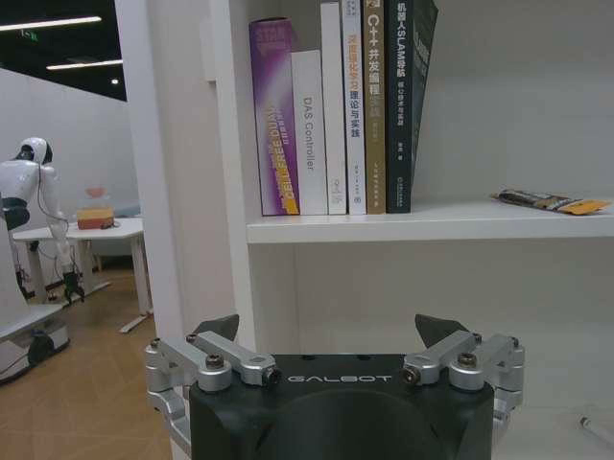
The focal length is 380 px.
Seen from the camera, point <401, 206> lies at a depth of 0.390 metres.
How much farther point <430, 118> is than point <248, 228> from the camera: 0.182 metres.
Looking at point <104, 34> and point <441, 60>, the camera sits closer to point <441, 60>.
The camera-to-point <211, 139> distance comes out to 0.599 metres.
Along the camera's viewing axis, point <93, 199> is 2.997 metres out.
